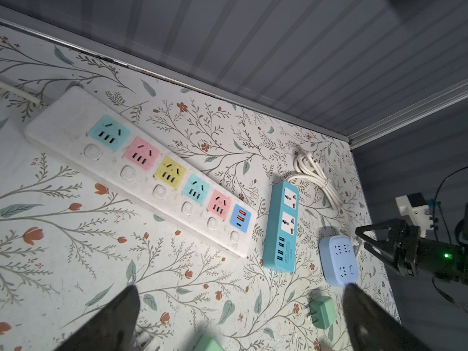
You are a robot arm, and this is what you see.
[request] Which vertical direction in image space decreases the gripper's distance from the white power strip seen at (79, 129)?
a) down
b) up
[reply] b
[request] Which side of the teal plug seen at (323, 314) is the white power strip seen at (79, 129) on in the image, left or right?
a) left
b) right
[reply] a
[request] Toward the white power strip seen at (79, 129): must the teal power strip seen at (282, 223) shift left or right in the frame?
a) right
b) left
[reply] b
